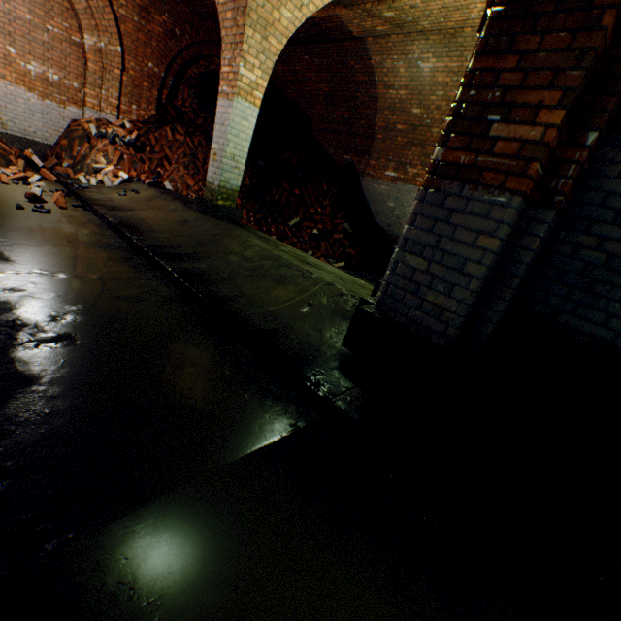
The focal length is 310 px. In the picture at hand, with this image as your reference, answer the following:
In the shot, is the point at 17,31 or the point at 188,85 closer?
the point at 17,31

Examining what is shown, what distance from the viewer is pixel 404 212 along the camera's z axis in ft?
27.2

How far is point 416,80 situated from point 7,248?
814 centimetres

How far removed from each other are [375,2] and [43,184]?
6771 millimetres

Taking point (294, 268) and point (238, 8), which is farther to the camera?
point (238, 8)

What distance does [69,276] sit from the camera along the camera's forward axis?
9.25 feet

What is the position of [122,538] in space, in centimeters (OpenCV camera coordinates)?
(-67, 81, 110)

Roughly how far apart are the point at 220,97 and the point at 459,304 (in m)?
5.08

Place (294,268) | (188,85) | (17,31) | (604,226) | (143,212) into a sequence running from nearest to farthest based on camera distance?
(604,226) < (294,268) < (143,212) < (17,31) < (188,85)

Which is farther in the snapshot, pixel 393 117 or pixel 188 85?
pixel 188 85

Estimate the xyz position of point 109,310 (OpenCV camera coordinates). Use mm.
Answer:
(-1605, 4, 2475)

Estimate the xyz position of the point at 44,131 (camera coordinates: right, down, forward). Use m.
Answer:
(-6.39, -4.29, 7.45)

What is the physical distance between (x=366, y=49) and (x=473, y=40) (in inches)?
97.7

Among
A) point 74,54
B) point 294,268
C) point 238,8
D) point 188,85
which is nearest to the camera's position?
point 294,268

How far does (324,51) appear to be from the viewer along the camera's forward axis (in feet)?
26.0

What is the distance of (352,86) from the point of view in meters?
8.28

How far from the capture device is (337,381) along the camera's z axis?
7.39 feet

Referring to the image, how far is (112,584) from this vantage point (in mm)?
979

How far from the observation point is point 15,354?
1.75 meters

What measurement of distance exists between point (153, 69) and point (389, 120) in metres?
6.23

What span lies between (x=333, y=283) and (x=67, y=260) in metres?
2.74

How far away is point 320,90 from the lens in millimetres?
9086

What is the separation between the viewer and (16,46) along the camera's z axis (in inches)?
260
